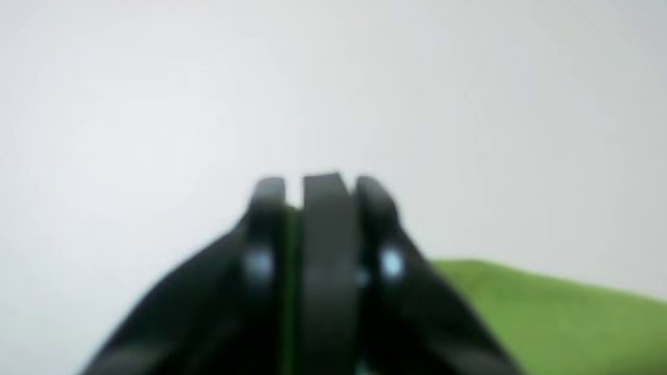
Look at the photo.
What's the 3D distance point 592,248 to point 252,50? 0.084 m
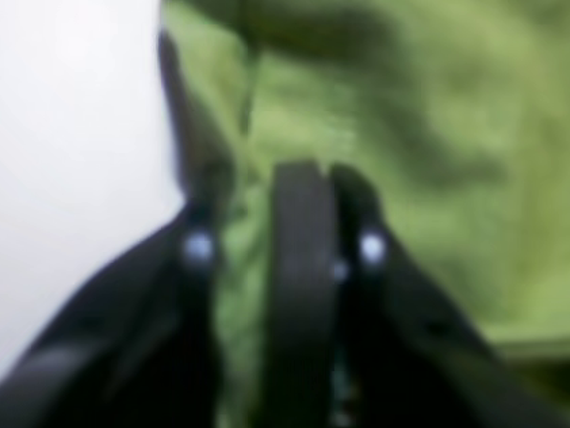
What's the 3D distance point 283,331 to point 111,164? 0.046 m
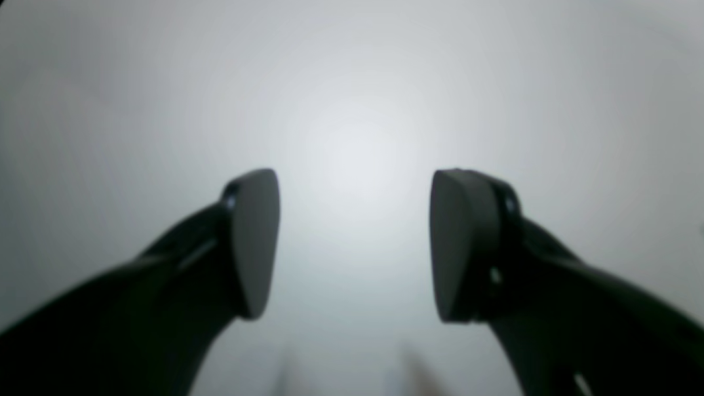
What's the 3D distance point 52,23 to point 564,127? 0.418 m
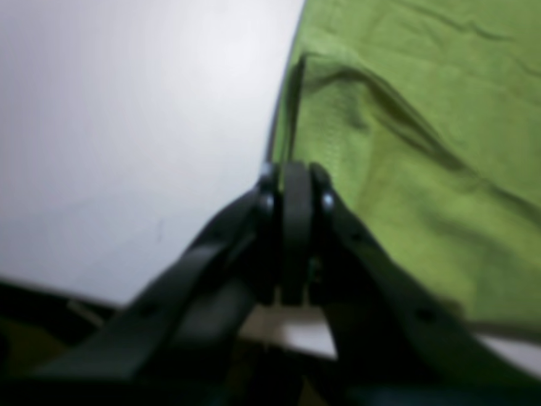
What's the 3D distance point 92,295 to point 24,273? 0.026 m
